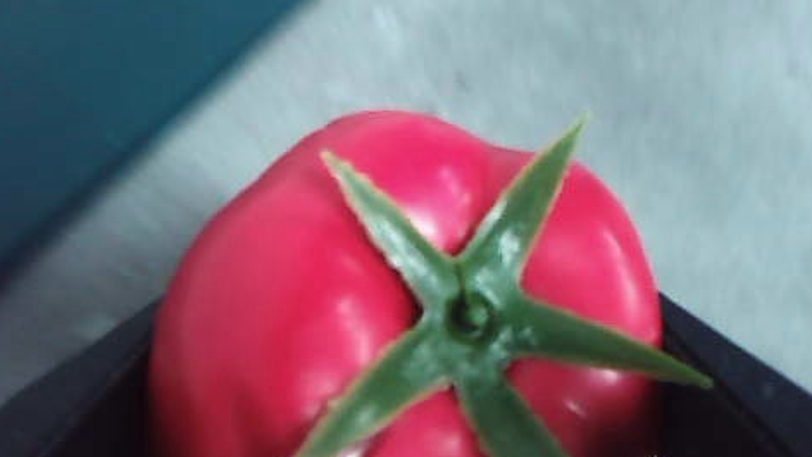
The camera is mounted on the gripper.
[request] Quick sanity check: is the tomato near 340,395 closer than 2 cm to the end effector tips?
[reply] No
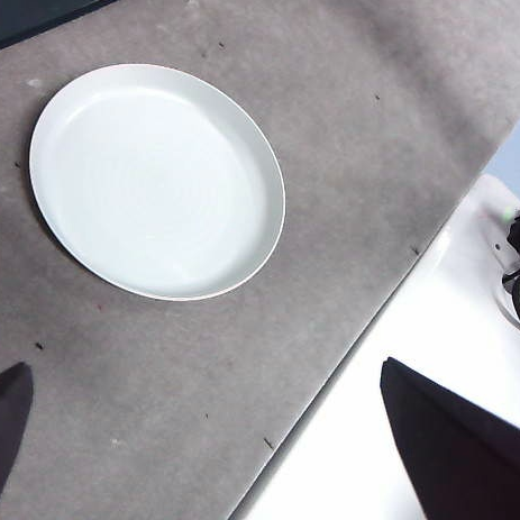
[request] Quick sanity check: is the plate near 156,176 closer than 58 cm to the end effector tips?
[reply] Yes
